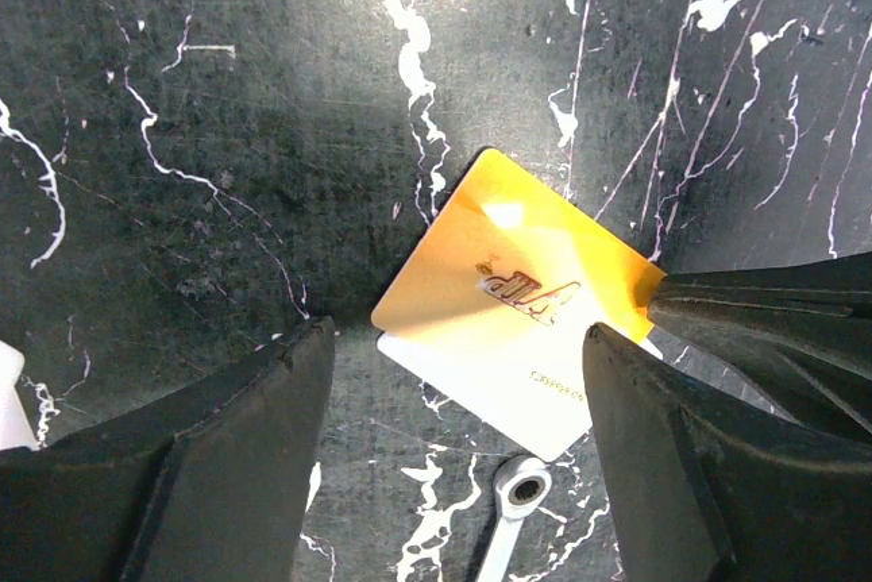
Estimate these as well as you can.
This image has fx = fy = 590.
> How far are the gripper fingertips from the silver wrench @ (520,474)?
2.7 in
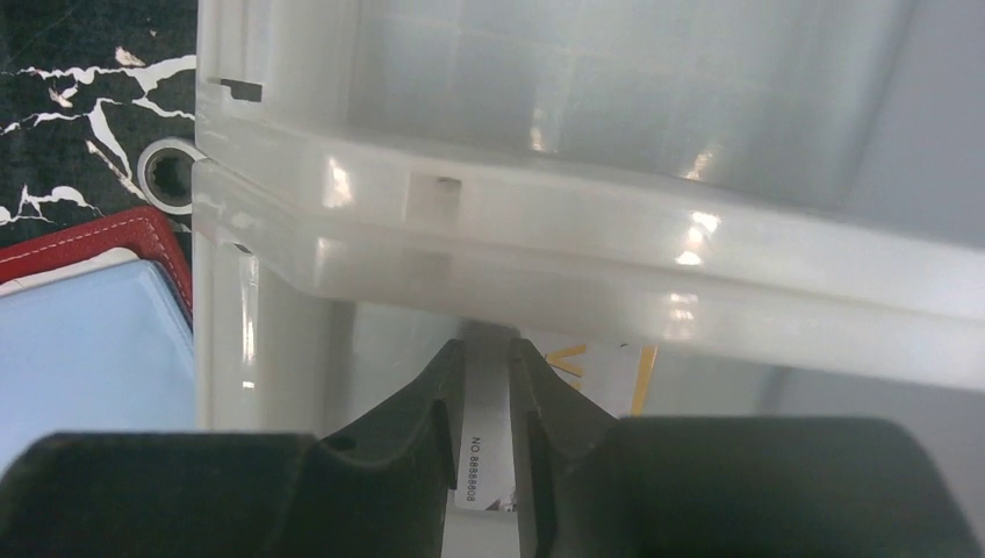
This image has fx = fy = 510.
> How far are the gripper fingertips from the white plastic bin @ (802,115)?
4.5 in
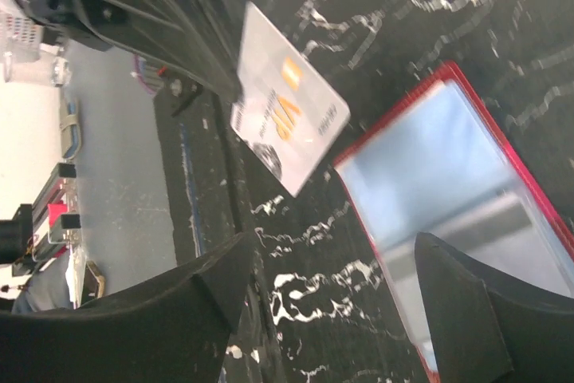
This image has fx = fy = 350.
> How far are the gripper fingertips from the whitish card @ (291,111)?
2.2 in
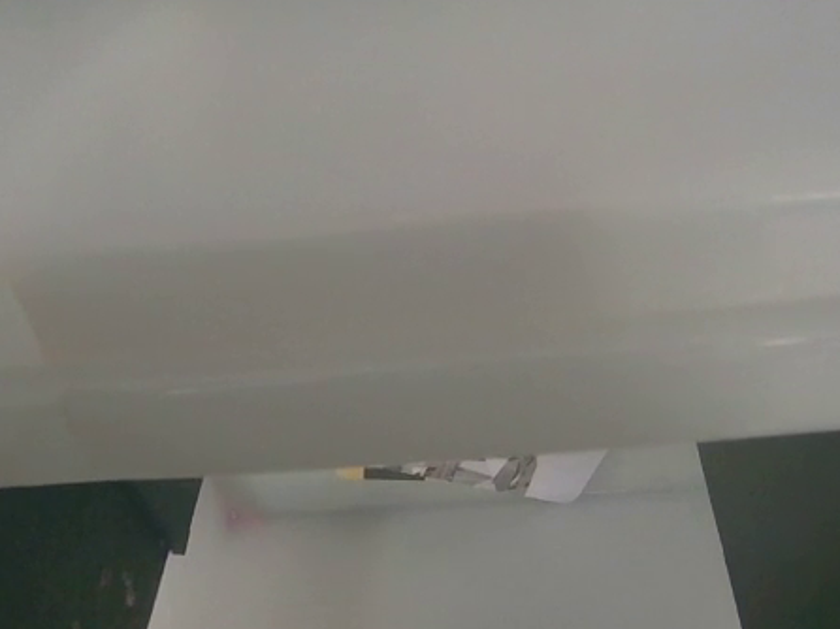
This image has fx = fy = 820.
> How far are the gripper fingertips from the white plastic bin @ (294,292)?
3.6 in
